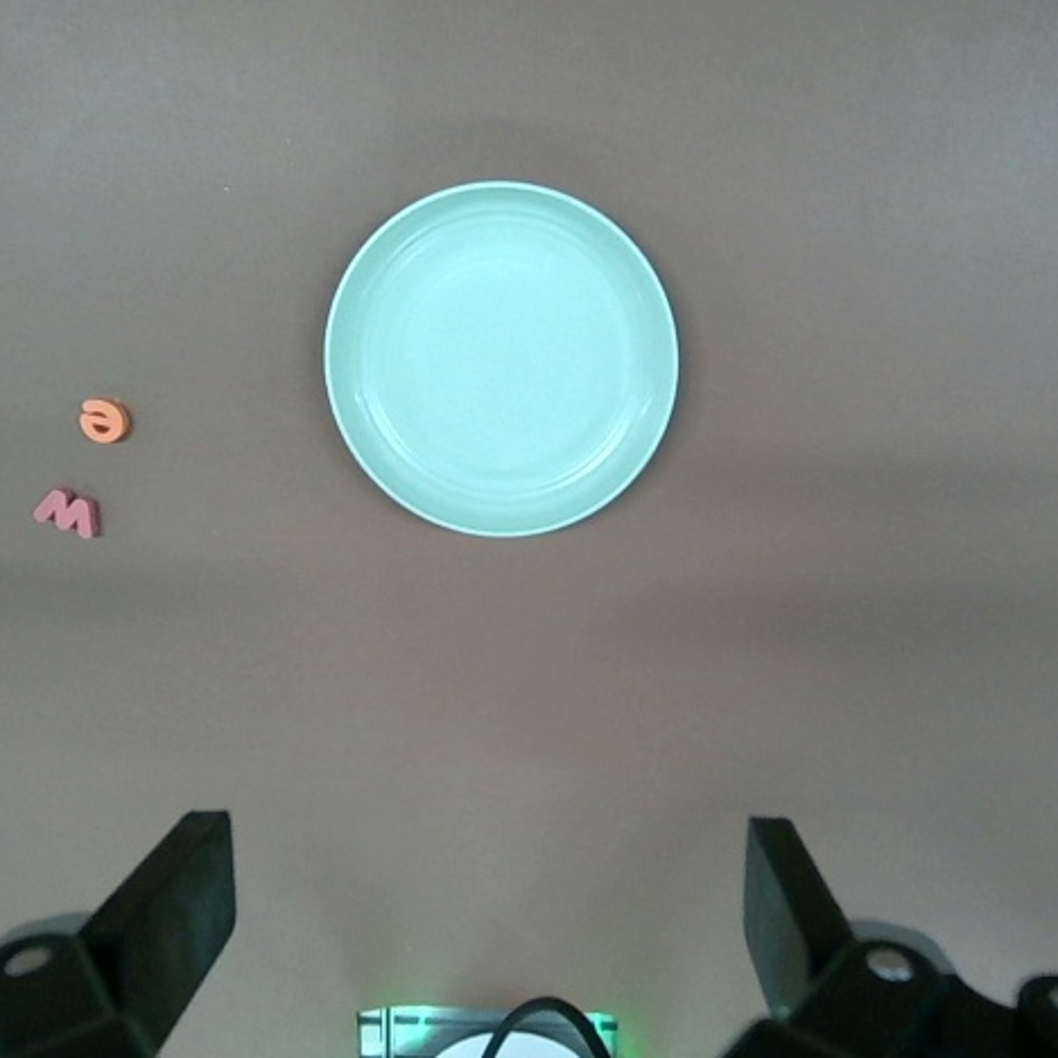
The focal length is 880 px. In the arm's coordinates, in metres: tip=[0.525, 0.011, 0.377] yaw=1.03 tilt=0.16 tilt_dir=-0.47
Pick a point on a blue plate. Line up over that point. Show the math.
Blue plate: pixel (500, 362)
Going straight down, the gripper lands at: (523, 450)
Offset right in the picture ~ -0.013 m
Offset up in the picture ~ 0.052 m
Picture right, in the arm's axes = (cos(yaw), sin(yaw)) = (cos(1.03), sin(1.03)) = (0.515, 0.857)
Picture up, in the arm's axes = (-sin(yaw), cos(yaw)) = (-0.857, 0.515)
Move = offset right * picture right + offset up * picture up = -0.013 * (0.515, 0.857) + 0.052 * (-0.857, 0.515) = (-0.051, 0.016) m
Goal = tip + move = (0.525, 0.011) + (-0.051, 0.016) = (0.474, 0.027) m
Length of the move = sqrt((-0.051)**2 + 0.016**2) = 0.053 m
Already lined up (within 0.02 m)? 0.053 >= 0.02, so no
